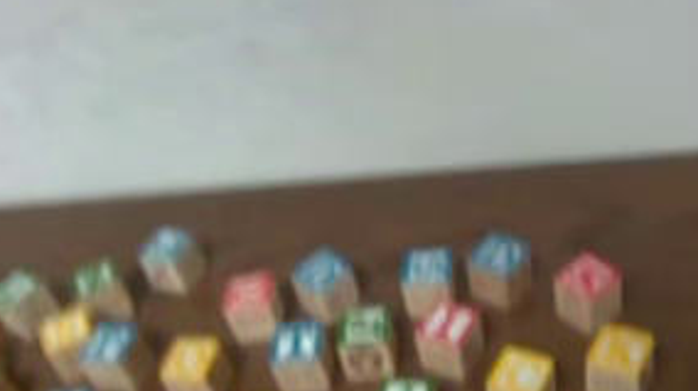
1. Relative to the wooden block at column 591, row 279, how far left/right, up/down and forward/back is the wooden cube at column 618, row 367, using the camera's directions?
6 mm to the right / 48 mm down / 48 mm back
2. Compared with 32 mm, is the wooden block at column 591, row 279 wider?
yes
